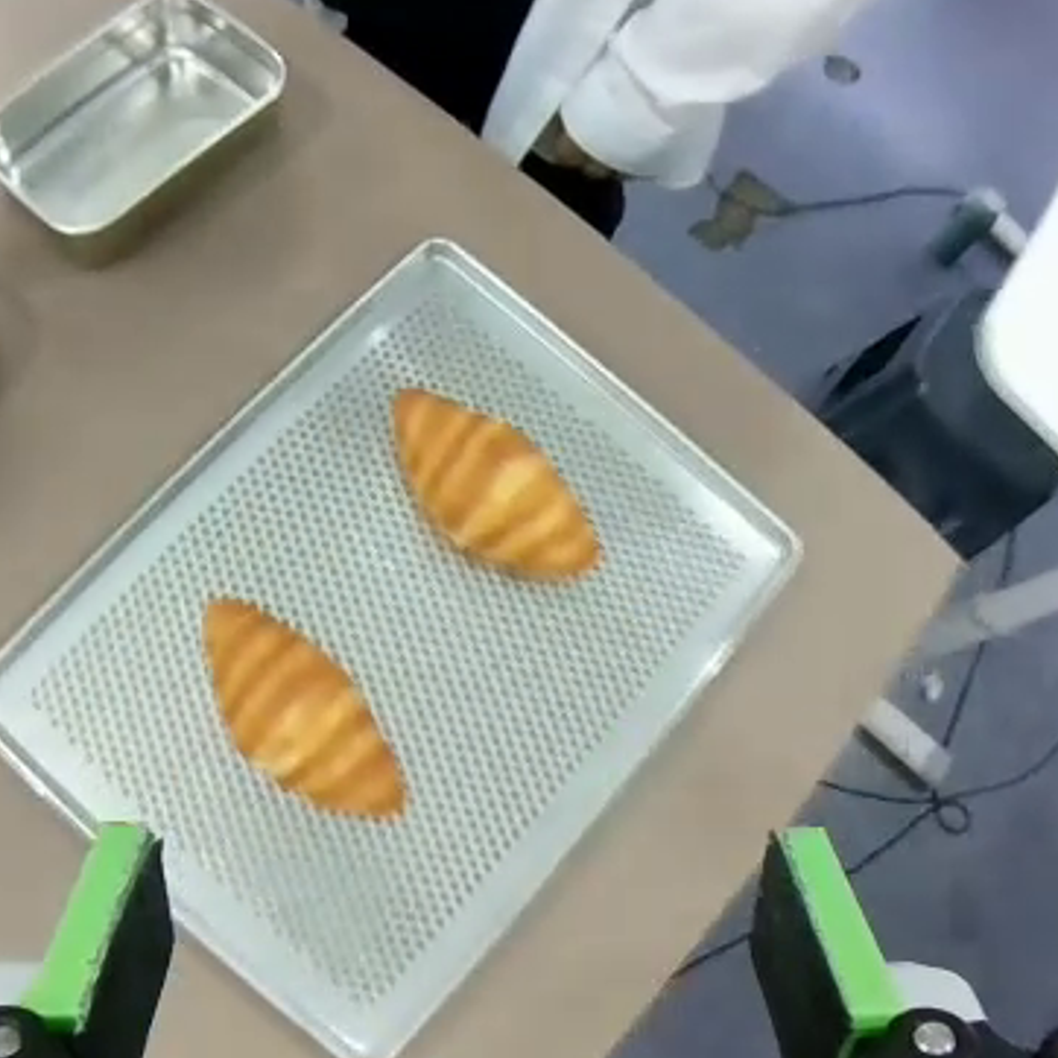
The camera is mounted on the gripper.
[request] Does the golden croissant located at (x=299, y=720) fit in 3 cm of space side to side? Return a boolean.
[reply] false
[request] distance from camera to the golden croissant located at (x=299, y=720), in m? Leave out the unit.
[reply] 0.530
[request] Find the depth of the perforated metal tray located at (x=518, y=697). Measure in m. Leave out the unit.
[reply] 0.596
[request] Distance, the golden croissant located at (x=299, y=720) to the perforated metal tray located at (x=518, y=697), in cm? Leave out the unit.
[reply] 13.2
